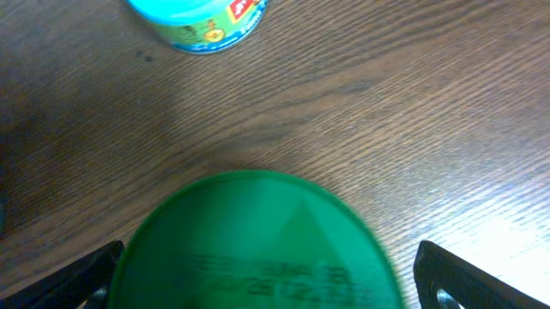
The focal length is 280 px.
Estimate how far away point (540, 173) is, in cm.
12.9
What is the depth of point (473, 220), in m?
0.130
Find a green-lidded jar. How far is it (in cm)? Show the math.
Position in the image: (253, 241)
Opposite edges: (131, 239), (375, 239)
Size in the image = 375 - 131 = 244 px
Physical size ≈ 5.5 cm
Depth = focal length × physical size / size in the image = 280 × 5.5 / 244 = 6.3 cm
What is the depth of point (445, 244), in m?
0.130
